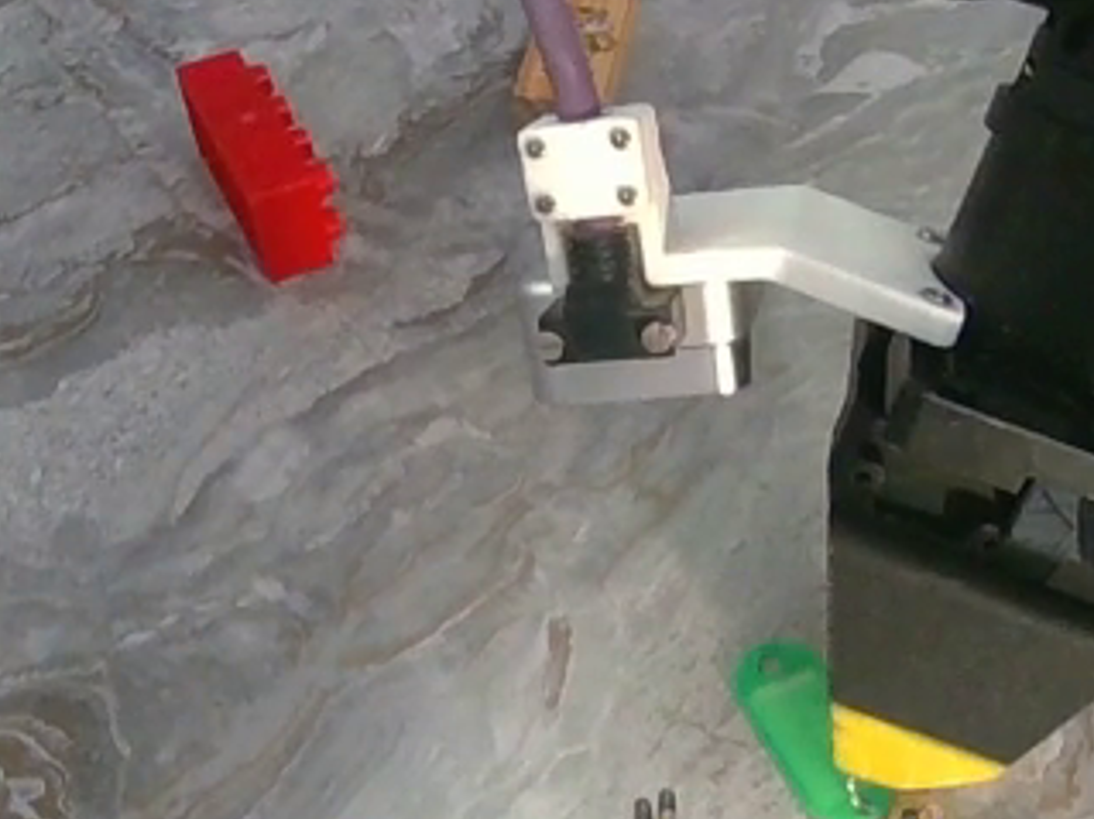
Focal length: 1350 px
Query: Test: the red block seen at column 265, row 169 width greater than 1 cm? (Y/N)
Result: Y
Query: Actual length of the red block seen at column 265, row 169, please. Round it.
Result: 7 cm
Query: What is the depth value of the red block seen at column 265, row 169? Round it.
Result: 36 cm
